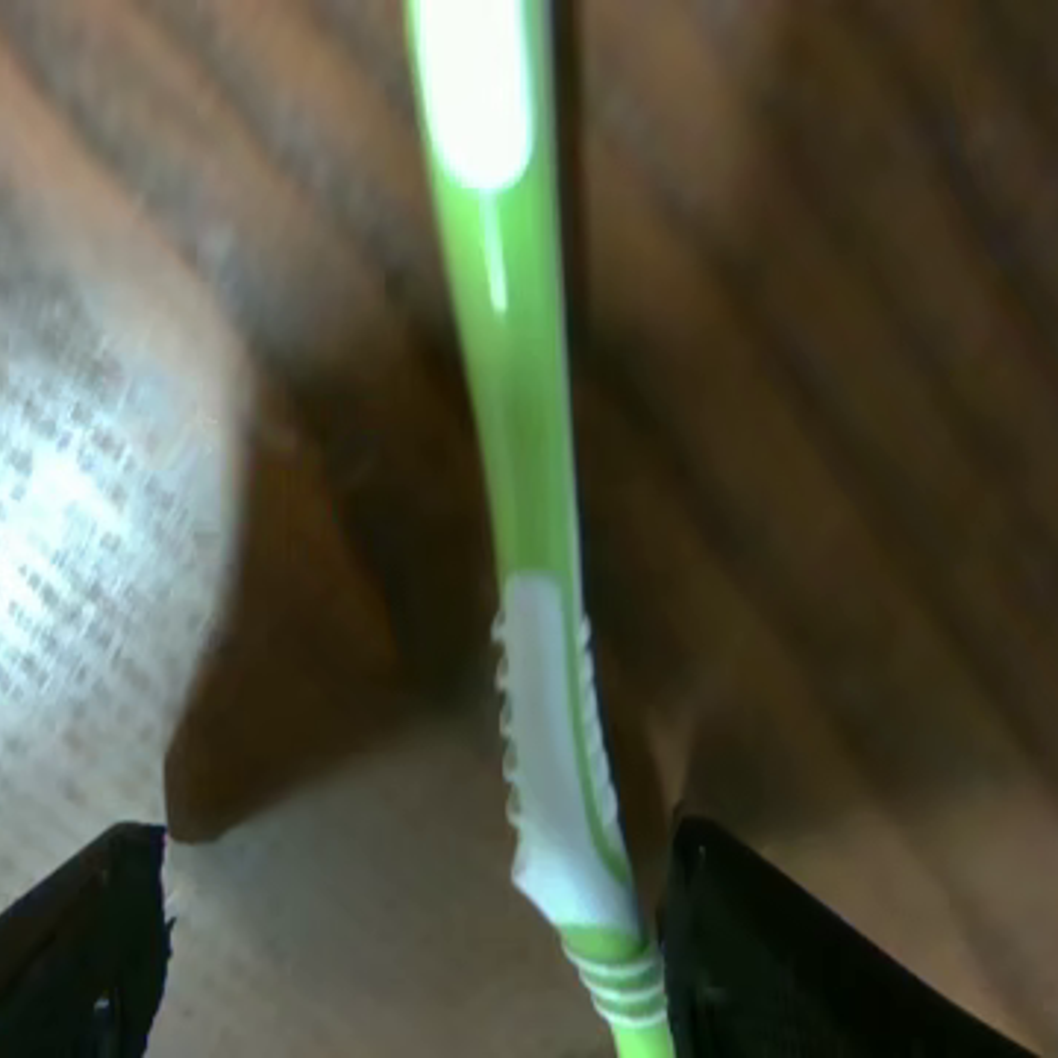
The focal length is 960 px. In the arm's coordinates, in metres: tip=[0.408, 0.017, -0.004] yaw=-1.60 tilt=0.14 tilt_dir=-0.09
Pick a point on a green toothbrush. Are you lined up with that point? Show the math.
Green toothbrush: at (524, 415)
Where the gripper would land: (383, 824)
Error right in the picture ≈ 0.013 m
Error up in the picture ≈ 0.045 m
Picture right, in the arm's axes = (cos(yaw), sin(yaw)) = (cos(-1.60), sin(-1.60)) = (-0.029, -1.000)
Picture up, in the arm's axes = (-sin(yaw), cos(yaw)) = (1.000, -0.029)
Move = error right * picture right + error up * picture up = 0.013 * (-0.029, -1.000) + 0.045 * (1.000, -0.029) = (0.045, -0.014) m
Target = tip + move = (0.408, 0.017) + (0.045, -0.014) = (0.453, 0.003) m
Length of the move = sqrt(0.045^2 + (-0.014)^2) = 0.047 m
Lined up (within 0.02 m)? 0.047 >= 0.02, so no
